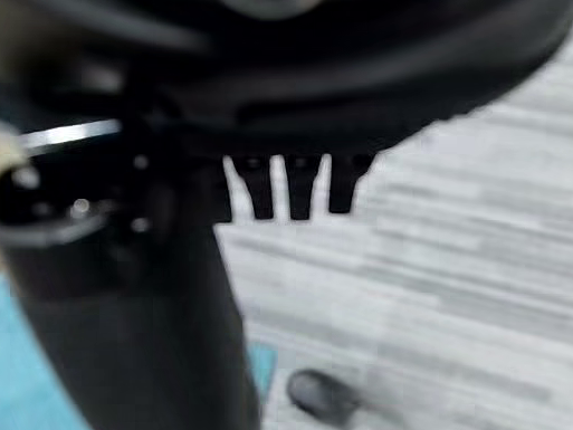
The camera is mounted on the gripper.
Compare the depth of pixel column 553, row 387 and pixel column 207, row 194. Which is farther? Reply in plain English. The farther one is pixel column 553, row 387.
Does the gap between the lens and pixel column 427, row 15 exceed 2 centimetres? yes
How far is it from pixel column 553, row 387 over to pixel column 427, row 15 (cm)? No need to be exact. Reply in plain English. ~68 centimetres
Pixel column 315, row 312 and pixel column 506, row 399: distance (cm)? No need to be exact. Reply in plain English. Around 33 centimetres.
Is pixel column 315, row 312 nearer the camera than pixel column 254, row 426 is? no
